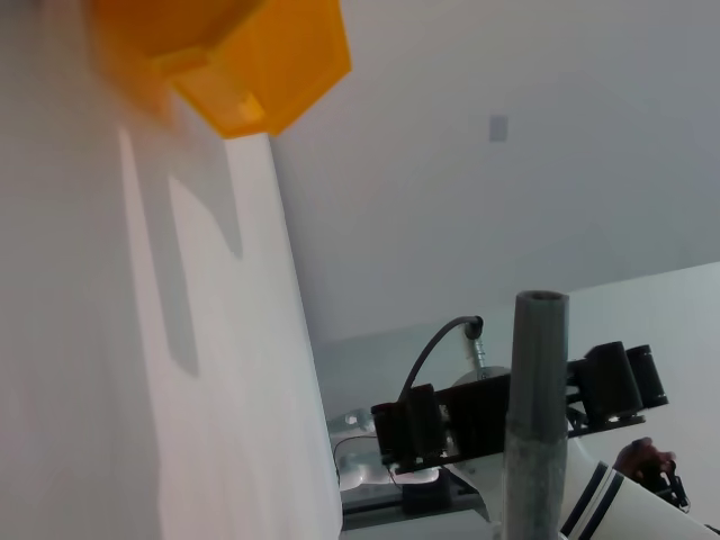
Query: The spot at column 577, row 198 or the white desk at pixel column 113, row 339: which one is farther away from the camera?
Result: The spot at column 577, row 198
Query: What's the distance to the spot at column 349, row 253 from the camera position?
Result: 791 mm
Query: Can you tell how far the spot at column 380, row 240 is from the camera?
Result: 789 mm
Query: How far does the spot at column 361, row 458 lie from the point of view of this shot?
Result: 1763 mm
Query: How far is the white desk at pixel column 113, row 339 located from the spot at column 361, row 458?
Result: 1537 mm
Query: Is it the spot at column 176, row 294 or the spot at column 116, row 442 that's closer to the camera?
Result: The spot at column 116, row 442
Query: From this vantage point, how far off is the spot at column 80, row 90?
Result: 320 mm
